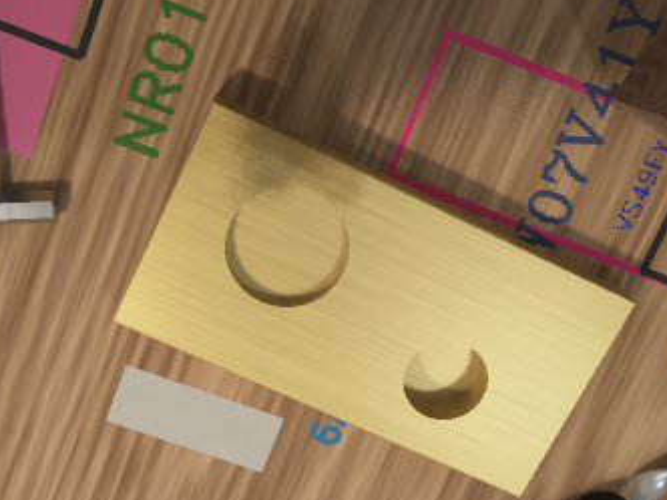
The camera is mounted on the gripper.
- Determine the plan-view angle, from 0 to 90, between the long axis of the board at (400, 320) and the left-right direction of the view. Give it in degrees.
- About 26°.
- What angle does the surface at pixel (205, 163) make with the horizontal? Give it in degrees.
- About 0°.
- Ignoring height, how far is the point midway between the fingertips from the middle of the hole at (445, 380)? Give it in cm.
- About 4 centimeters.
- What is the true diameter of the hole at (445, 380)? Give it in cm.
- About 2 centimeters.
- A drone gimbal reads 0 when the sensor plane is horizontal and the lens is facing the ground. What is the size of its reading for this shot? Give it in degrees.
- About 16°.
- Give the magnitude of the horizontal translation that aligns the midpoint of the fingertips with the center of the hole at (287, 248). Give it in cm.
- About 2 centimeters.
